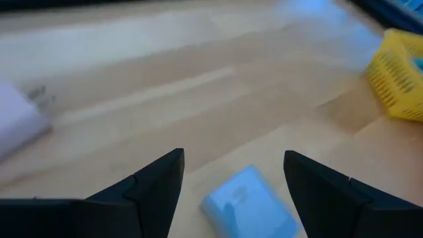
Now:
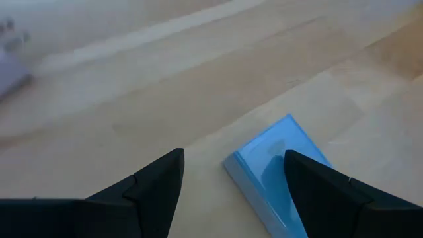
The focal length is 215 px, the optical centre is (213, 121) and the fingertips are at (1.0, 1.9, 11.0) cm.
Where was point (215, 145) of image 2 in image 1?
[190, 187]
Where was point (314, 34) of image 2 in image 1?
[273, 96]
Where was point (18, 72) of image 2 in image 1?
[42, 122]
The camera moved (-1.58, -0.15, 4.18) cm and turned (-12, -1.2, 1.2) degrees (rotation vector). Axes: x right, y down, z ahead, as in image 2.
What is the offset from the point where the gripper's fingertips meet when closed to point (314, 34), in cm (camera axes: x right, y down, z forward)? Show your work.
Match in image 1: (273, 96)
Lens distortion: small
With the camera's turn undone = (273, 96) rotated by (12, 1.2, -1.2) degrees = (280, 47)
Shift in x = 280 − 314 = -34 px
Pixels from centre = 280 − 213 = 67 px
Depth = (focal length × move right − pixels from centre × move ahead) ÷ shift = (215 × (-1.58) − 67 × 4.18) ÷ (-34) = (-339.7 − 280.06) ÷ (-34) = -619.76 ÷ (-34) = 18.2 cm
Right of the camera = (x − centre x) × depth ÷ focal length = (314 − 213) × 18.2 ÷ 215 = 8.5 cm
Down from the camera = (y − centre y) × depth ÷ focal length = (34 − 121) × 18.2 ÷ 215 = -7.4 cm
Offset = (right, down, depth) − fingertips = (8.5, -7.4, 18.2) − (1.0, 1.9, 11.0) = (7.5, -9.3, 7.2) cm
Between the fingers? no
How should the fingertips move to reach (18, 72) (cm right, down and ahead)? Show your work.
Match in image 1: (42, 122)
Lens distortion: small
With the camera's turn undone = (42, 122) rotated by (12, 1.2, -1.2) degrees = (46, 80)
Shift in x = 46 − 18 = 28 px
Pixels from centre = 46 − 213 = -167 px
Depth = (focal length × move right − pixels from centre × move ahead) ÷ shift = (215 × (-1.58) − (-167) × 4.18) ÷ 28 = (-339.7 − (-698.06)) ÷ 28 = 358.36 ÷ 28 = 12.8 cm
Right of the camera ≈ -11.8 cm
Down from the camera ≈ -2.9 cm
Offset = (right, down, depth) − fingertips = (-11.8, -2.9, 12.8) − (1.0, 1.9, 11.0) = (-12.8, -4.8, 1.8) cm
Between the fingers? no
